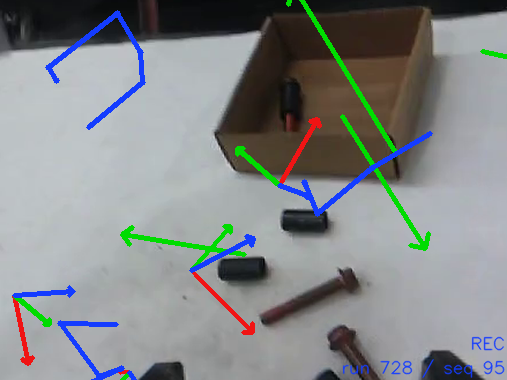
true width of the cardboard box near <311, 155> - 0.16 meters
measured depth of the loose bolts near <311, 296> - 0.40 meters
